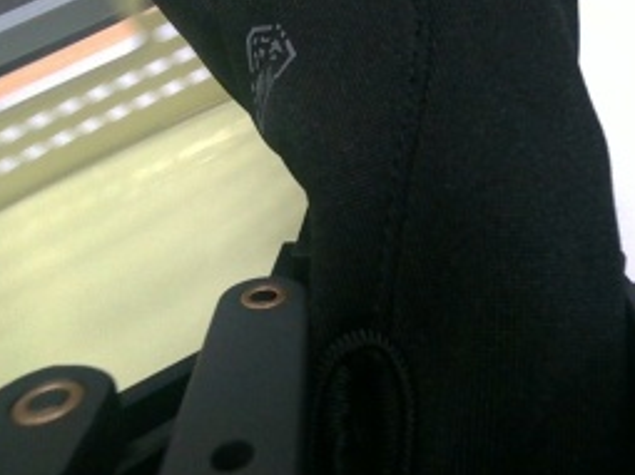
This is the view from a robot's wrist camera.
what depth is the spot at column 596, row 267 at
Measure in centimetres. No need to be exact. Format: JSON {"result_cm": 7}
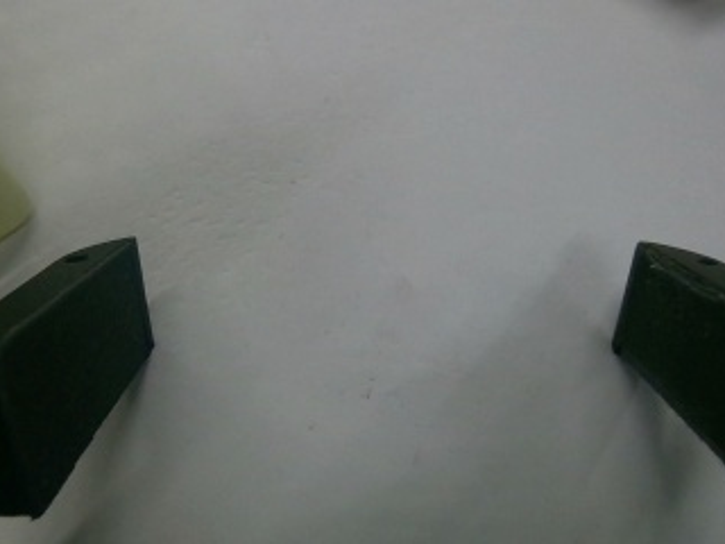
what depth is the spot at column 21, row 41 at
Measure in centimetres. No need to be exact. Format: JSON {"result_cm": 13}
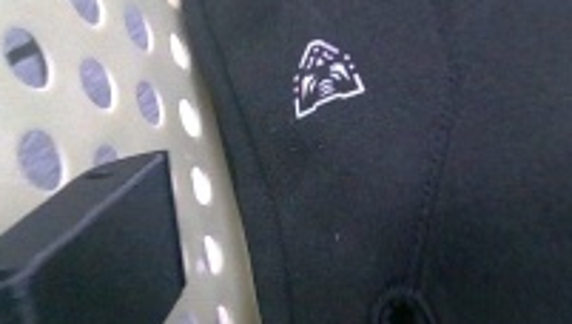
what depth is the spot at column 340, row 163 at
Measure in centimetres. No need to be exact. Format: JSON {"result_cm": 11}
